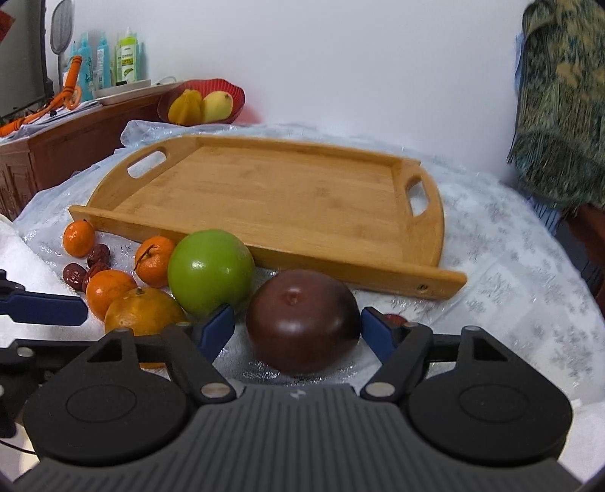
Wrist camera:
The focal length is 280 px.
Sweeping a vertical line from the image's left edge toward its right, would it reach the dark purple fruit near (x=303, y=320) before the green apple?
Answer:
no
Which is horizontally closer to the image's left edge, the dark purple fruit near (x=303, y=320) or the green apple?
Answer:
the green apple
